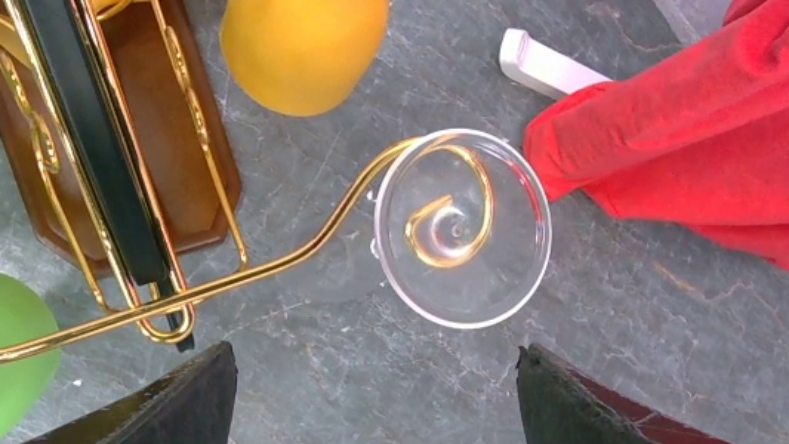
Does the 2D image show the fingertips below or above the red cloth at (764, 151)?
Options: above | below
below
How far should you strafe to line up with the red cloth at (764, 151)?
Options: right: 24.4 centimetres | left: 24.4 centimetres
right: 24.4 centimetres
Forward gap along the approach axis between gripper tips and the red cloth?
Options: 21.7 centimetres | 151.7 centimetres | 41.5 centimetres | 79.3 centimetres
21.7 centimetres
